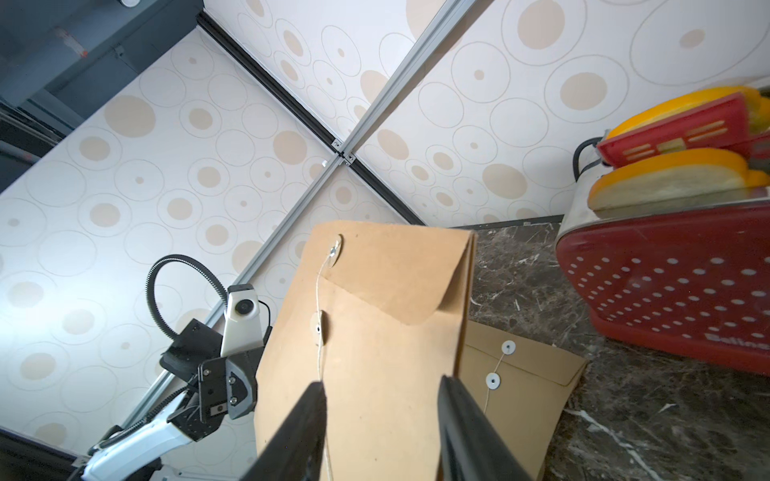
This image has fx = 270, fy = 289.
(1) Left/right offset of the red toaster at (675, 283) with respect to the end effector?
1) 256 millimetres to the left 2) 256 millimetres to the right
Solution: 2
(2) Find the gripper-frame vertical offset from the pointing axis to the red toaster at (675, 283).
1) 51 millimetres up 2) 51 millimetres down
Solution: 2
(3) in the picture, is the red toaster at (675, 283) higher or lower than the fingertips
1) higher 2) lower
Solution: 1
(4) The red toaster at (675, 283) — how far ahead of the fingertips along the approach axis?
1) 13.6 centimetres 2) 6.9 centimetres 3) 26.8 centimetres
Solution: 1
